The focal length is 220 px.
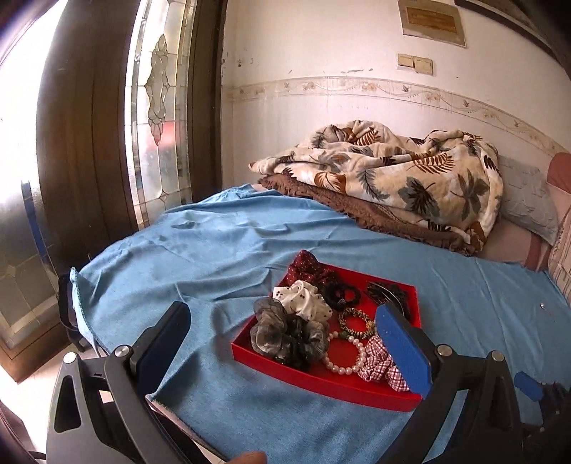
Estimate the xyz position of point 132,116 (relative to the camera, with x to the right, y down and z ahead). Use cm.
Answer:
(-65.9, -53.7, 67.0)

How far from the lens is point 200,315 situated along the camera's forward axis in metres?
0.31

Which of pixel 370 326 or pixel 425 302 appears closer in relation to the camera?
pixel 370 326

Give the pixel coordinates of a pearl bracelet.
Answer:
(344, 355)

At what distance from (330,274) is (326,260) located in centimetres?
9.1

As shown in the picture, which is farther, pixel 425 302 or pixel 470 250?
pixel 470 250

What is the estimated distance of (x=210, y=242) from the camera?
0.53 m

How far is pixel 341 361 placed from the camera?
0.817 feet

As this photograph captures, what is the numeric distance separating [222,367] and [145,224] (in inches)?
36.65

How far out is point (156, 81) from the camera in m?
0.69

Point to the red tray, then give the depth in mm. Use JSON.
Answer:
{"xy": [321, 384], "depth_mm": 198}

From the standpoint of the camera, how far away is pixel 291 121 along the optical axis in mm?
1018

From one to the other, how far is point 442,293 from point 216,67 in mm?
1439

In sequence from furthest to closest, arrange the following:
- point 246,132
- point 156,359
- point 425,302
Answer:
point 246,132 > point 425,302 > point 156,359

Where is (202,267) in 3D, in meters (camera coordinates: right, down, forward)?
(-0.167, 0.058, 0.428)

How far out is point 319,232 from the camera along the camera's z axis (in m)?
0.61

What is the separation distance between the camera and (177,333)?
0.287 ft

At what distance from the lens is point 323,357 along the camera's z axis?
24.9 centimetres

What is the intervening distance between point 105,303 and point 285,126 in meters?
1.09

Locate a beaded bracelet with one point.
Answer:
(357, 319)
